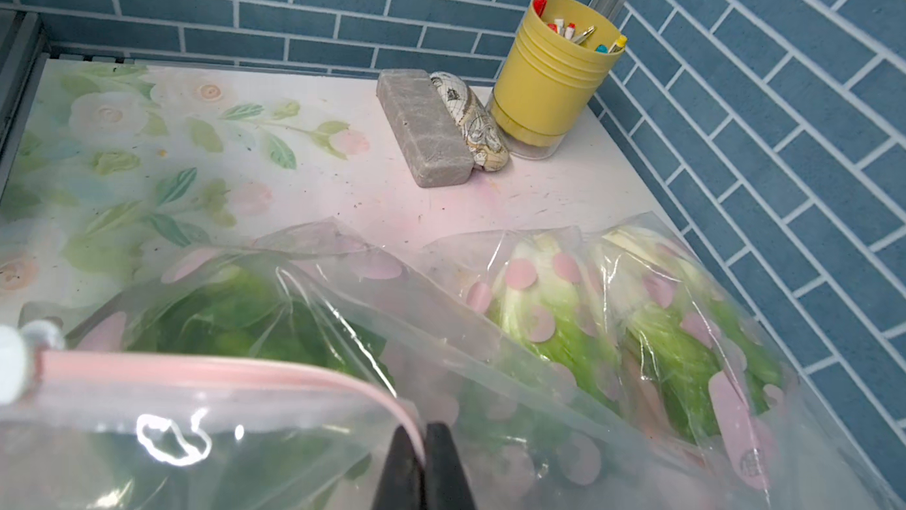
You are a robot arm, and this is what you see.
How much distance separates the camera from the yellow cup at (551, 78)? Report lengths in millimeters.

The yellow cup at (551, 78) sits about 498 mm away.

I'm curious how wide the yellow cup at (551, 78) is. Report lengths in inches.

It measures about 4.2 in.

